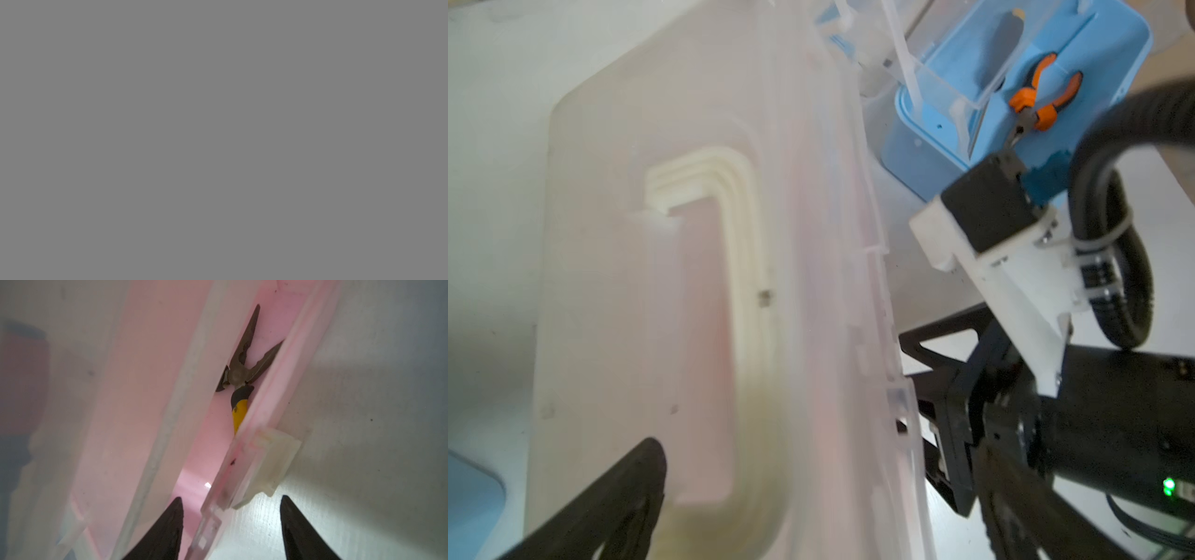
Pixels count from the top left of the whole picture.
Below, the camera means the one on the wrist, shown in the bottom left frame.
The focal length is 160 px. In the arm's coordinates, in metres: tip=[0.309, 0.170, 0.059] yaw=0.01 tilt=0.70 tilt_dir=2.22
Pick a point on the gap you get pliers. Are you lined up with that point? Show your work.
Gap you get pliers: at (242, 376)
Where the gripper would land if it went straight down: (226, 507)
Error right in the image ≈ -0.003 m
Error up in the image ≈ 0.088 m
Image right, in the arm's axes = (cos(yaw), sin(yaw)) = (cos(0.01), sin(0.01)) = (1.000, 0.010)
Image up, in the arm's axes = (-sin(yaw), cos(yaw)) = (-0.010, 1.000)
Move = error right × image right + error up × image up = -0.003 × (1.000, 0.010) + 0.088 × (-0.010, 1.000) = (-0.004, 0.088) m
Target = tip + move = (0.309, 0.170) + (-0.004, 0.088) = (0.305, 0.258) m
Distance to move = √((-0.004)² + 0.088²) = 0.088 m
Lined up (within 0.02 m)? 0.088 ≥ 0.02, so no
